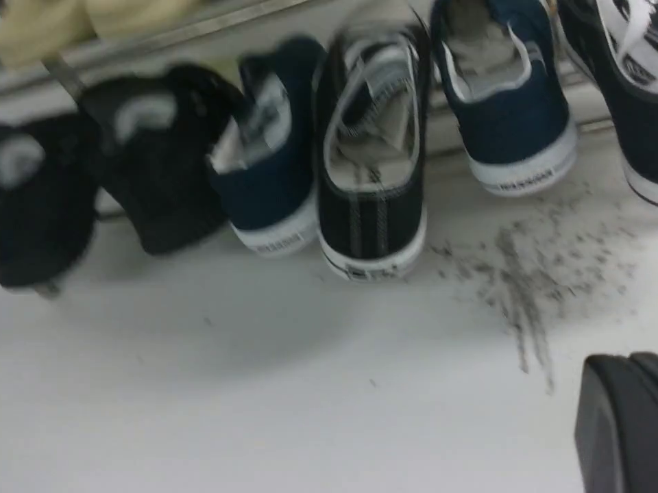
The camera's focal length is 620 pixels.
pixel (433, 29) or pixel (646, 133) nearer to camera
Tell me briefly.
Going with pixel (646, 133).
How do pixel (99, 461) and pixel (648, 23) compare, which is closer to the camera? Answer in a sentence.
Pixel (648, 23) is closest.
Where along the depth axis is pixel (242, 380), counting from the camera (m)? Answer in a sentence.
It's roughly 0.476 meters from the lens.
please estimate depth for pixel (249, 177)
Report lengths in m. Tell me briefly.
0.401 meters.
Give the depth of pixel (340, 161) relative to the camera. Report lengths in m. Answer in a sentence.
I'd estimate 0.378 meters.
